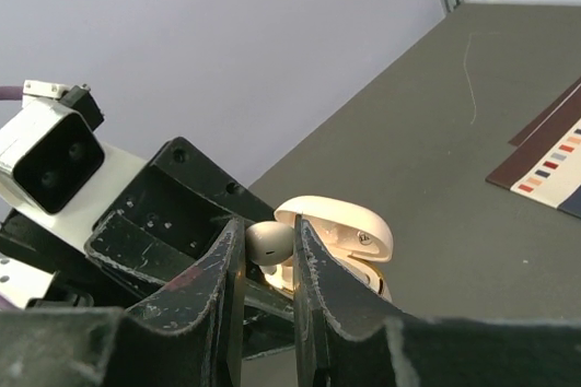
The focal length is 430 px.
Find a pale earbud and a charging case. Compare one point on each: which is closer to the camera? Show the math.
Pale earbud: pixel (267, 238), depth ≈ 14.0 cm
Charging case: pixel (357, 237), depth ≈ 16.7 cm
Depths: 14.0 < 16.7
Answer: pale earbud
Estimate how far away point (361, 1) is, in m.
0.753
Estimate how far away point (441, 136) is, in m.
0.574
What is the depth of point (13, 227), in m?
0.260
